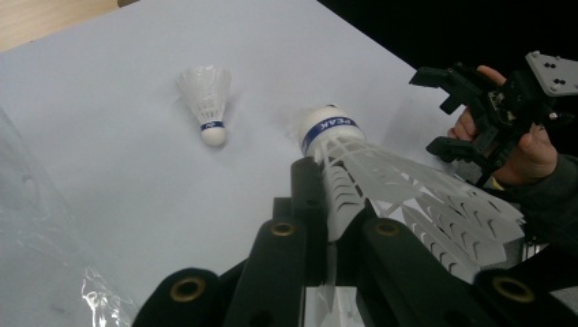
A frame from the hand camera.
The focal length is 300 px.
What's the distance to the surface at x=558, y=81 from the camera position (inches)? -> 11.1
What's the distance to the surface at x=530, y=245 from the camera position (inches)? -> 50.9
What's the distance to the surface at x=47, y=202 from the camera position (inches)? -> 10.1
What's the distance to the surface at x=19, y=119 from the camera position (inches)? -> 11.1
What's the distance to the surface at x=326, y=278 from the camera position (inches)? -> 3.2
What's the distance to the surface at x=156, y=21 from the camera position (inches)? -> 15.5
